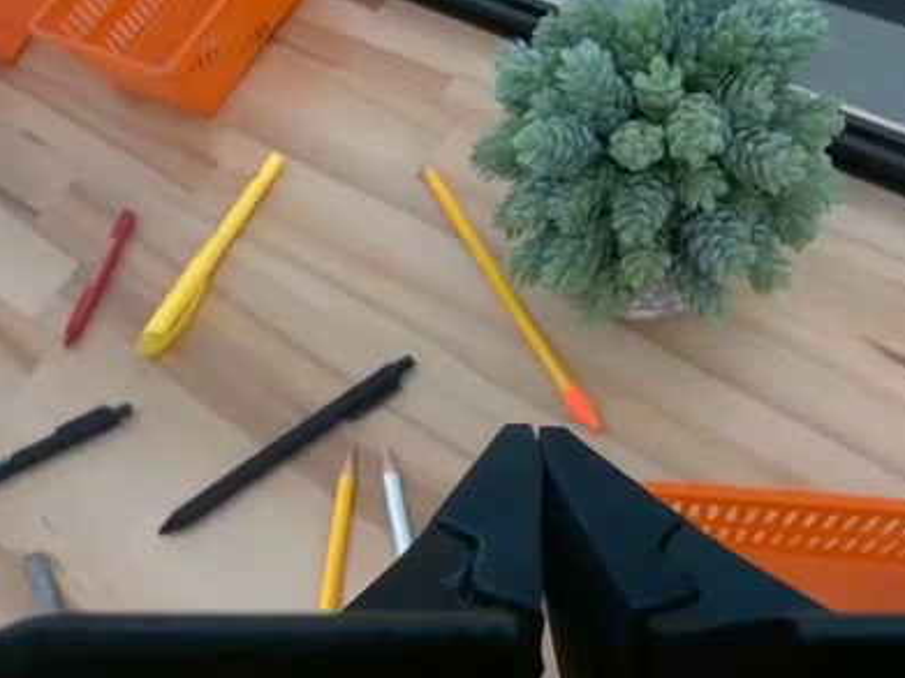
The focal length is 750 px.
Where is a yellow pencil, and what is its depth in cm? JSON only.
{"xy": [170, 320], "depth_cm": 39.8}
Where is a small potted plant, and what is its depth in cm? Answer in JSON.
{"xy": [653, 146], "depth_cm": 25.3}
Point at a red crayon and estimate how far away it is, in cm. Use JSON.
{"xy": [123, 225], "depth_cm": 43.6}
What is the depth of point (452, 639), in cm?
3.5
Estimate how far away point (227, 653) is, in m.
0.04
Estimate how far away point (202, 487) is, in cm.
36.7
